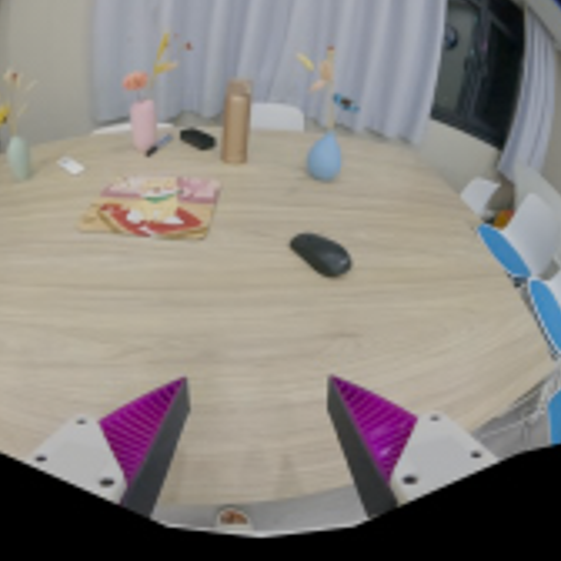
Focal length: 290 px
**Question:** Looking at this photo, what's the depth of pixel (28, 268)? Answer in a sentence.
**Answer:** From the lens, pixel (28, 268) is about 0.351 metres away.

**Question:** Give the 3D distance separating pixel (171, 405) and pixel (288, 372). Answer in a sentence.
**Answer:** A straight line from pixel (171, 405) to pixel (288, 372) would be 0.228 metres long.

**Question:** Is pixel (288, 372) in excess of 0.4 metres from the lens? Yes or no?
**Answer:** no

**Question:** Estimate the camera's range to pixel (275, 188). Answer in a sentence.
**Answer:** In camera coordinates, pixel (275, 188) has a depth of 0.620 metres.

**Question:** Give the depth of pixel (171, 485) relative to the camera. Answer in a sentence.
**Answer:** Pixel (171, 485) is at a depth of 0.218 metres.

**Question:** Camera distance of pixel (171, 405)? Answer in a sentence.
**Answer:** Looking through the camera, pixel (171, 405) is about 0.119 metres away.

**Question:** Not the pixel distance, the real one: how far is pixel (158, 338) from pixel (171, 485)? Answer in a sentence.
**Answer:** Pixel (158, 338) and pixel (171, 485) are 0.179 metres apart.

**Question:** what depth is pixel (158, 338) at
Answer in a sentence.
**Answer:** Pixel (158, 338) is at a depth of 0.331 metres.

